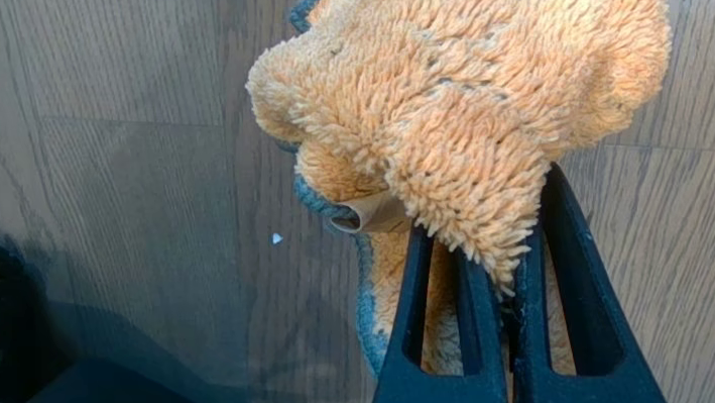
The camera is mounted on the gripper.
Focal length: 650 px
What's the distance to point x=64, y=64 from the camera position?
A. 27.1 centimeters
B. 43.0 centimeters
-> B.
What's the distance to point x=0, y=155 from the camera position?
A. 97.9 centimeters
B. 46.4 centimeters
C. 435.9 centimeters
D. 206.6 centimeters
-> B.
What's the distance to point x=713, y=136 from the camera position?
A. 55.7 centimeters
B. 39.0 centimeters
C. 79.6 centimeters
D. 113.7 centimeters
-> B.
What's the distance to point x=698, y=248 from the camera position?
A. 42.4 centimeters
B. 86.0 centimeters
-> A.
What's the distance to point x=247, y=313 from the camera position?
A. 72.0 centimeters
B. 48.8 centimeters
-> B.
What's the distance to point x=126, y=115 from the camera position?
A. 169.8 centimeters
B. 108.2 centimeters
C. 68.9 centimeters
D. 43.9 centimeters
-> D.
